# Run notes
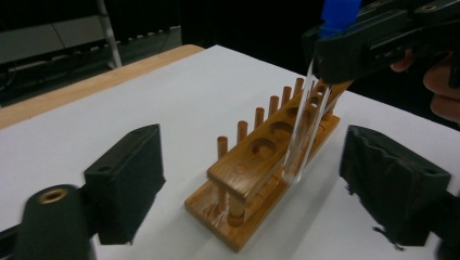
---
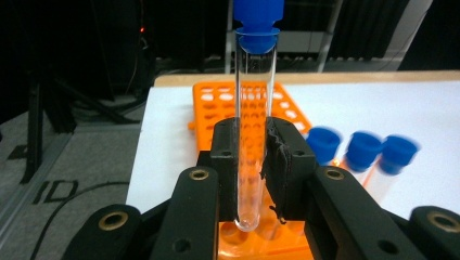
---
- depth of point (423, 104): 41.7 cm
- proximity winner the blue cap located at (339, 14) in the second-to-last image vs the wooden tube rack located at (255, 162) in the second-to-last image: the blue cap
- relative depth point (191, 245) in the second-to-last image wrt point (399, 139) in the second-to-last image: -12.3 cm
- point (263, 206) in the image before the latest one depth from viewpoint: 22.6 cm
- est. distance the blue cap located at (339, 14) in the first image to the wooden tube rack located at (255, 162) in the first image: 10.6 cm
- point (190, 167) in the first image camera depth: 27.9 cm
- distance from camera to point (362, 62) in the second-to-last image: 11.2 cm
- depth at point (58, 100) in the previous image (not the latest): 40.6 cm
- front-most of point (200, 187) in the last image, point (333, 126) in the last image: point (200, 187) in the last image
